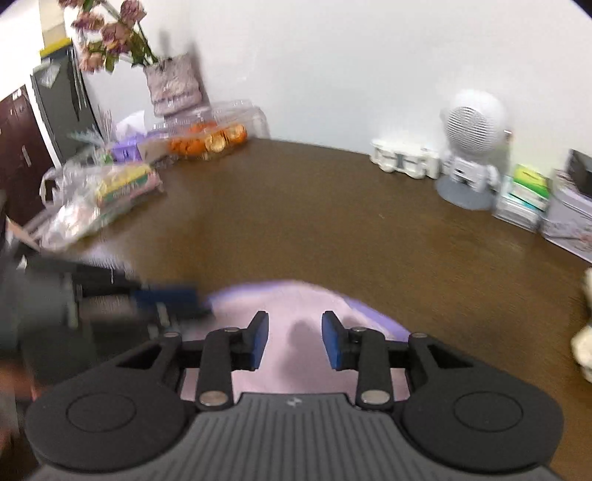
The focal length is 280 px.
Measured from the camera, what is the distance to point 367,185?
13.06 inches

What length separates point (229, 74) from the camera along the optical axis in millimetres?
506

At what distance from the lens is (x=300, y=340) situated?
0.602 feet

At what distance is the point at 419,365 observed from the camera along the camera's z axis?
0.237 feet

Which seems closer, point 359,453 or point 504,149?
point 359,453

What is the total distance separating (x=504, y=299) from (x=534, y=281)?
0.153 feet

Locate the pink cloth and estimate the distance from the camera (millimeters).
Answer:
(296,296), 213 millimeters

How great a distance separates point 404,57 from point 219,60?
0.430m

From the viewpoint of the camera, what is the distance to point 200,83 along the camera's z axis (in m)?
0.590

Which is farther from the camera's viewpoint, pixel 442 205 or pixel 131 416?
pixel 442 205

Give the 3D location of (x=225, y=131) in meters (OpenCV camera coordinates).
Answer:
(-0.150, -0.254, 0.523)

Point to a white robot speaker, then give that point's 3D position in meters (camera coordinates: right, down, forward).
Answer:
(470, 148), at (0.184, -0.112, 0.238)

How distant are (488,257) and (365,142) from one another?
0.270 metres

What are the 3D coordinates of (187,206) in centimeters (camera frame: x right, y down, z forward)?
(-15.7, -6.7, 36.9)

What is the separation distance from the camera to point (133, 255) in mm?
302

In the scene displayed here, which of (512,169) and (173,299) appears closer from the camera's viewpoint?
(173,299)

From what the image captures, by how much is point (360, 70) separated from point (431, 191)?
20.2 cm

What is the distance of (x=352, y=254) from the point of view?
24.6cm

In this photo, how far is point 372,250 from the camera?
0.245 m
